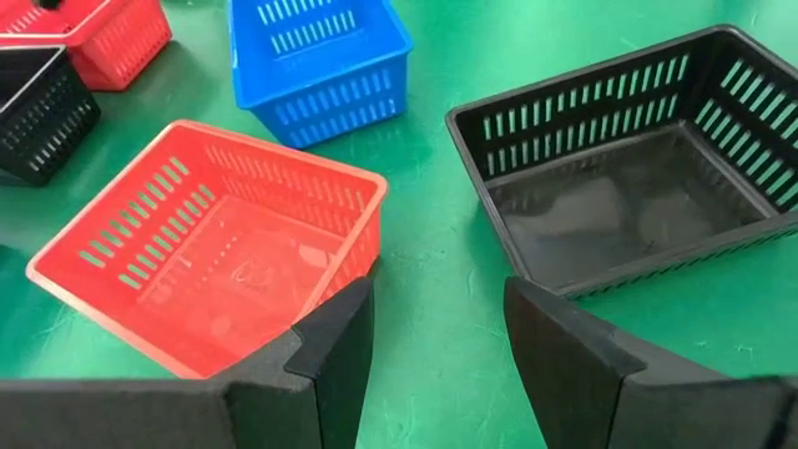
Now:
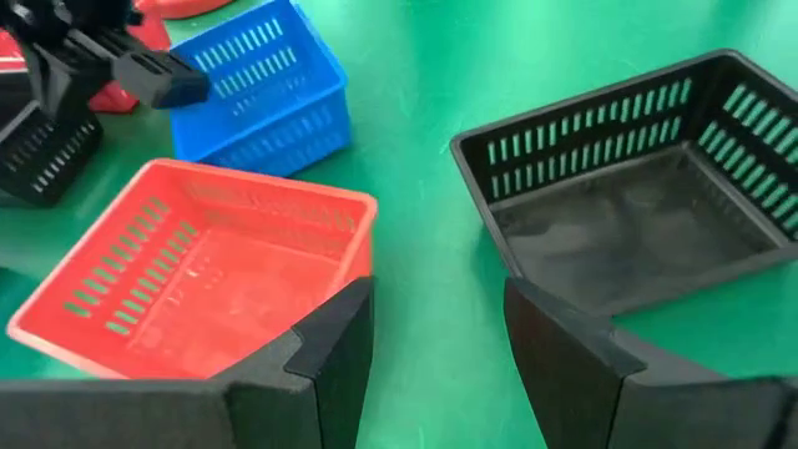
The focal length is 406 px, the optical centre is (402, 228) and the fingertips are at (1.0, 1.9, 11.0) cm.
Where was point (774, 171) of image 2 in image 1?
[769, 148]
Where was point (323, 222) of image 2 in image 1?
[334, 198]
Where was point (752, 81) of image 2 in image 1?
[749, 57]
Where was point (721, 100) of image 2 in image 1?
[718, 77]
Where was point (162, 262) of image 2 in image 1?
[177, 222]
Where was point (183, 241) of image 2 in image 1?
[200, 204]
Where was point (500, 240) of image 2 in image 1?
[498, 222]
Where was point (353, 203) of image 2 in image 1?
[364, 182]
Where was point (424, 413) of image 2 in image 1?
[420, 387]
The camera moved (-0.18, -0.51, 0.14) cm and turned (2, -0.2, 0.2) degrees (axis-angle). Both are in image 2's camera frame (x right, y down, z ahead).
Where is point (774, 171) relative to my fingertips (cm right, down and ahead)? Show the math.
In image 1: (769, 148)
Lens distortion: small
Corrected for the turn = (769, 148) rotated by (-2, 0.2, -0.2) degrees = (769, 161)
Disparity in y = 161 - 171 = -10 px
Pixels from centre = 161 - 228 = -67 px
Depth = (focal length * move down - pixels from centre * move ahead) / disparity = (406 * (-0.51) - (-67) * 0.14) / (-10) = (-207.06 - (-9.38)) / (-10) = -197.68 / (-10) = 19.8 cm
Right of the camera ~ 18.5 cm
Down from the camera ~ -2.8 cm
From the fingertips = (right, down, depth) - fingertips = (18.5, -2.8, 19.8) - (1.0, 1.9, 11.0) = (17.5, -4.7, 8.8) cm
Between the fingers? no
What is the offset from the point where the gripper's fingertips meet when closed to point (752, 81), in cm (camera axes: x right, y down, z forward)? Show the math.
In image 1: (749, 57)
Lens distortion: small
Corrected for the turn = (749, 57) rotated by (-2, 0.2, -0.2) degrees = (746, 72)
Disparity in y = 72 - 81 = -9 px, too small to triangulate
Depth ~ 19.5 cm
Right of the camera ~ 17.1 cm
Down from the camera ~ -7.2 cm
From the fingertips = (right, down, depth) - fingertips = (17.1, -7.2, 19.5) - (1.0, 1.9, 11.0) = (16.1, -9.1, 8.5) cm
Between the fingers? no
